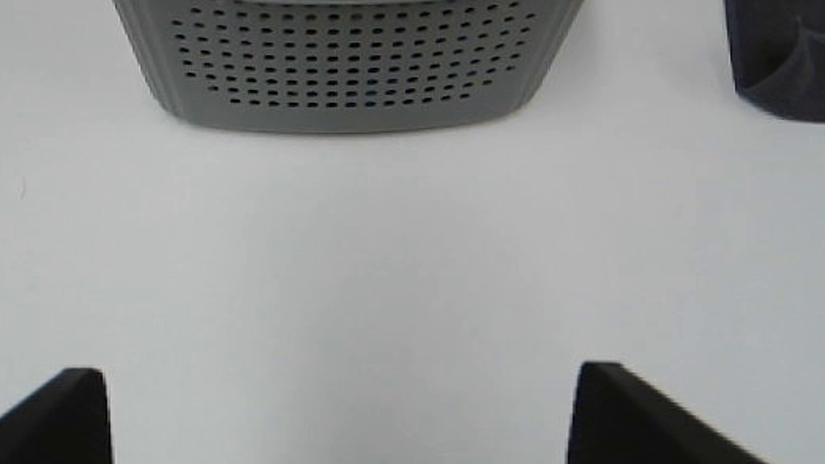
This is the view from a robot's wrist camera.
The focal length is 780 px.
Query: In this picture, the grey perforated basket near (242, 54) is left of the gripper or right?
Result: left
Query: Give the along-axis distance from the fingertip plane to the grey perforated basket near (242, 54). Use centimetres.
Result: 27.8
